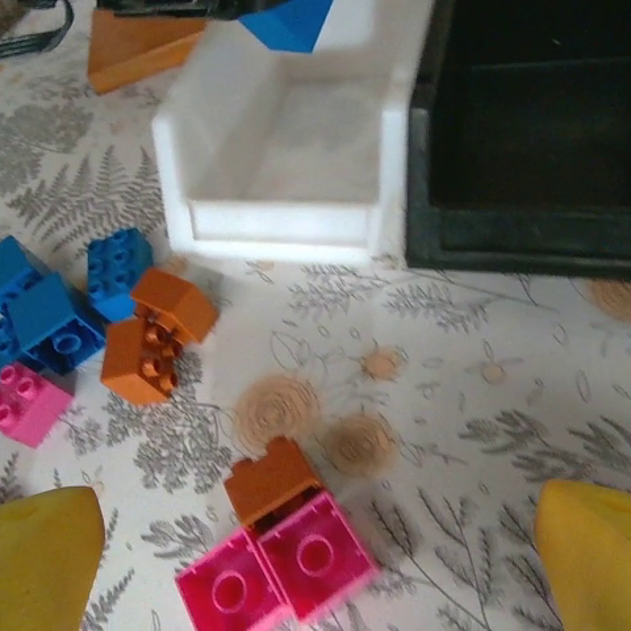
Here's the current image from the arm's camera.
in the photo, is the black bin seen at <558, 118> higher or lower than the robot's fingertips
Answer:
higher
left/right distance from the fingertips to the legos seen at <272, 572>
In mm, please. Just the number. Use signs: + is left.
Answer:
+15
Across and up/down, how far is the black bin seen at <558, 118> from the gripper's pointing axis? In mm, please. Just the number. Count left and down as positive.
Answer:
[-135, -51]
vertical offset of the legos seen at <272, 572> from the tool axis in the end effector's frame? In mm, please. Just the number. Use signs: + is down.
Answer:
+86
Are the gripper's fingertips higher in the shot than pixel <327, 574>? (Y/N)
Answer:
Y
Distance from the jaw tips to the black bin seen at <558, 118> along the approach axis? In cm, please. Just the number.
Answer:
22.7
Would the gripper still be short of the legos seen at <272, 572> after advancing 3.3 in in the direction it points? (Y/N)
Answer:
N
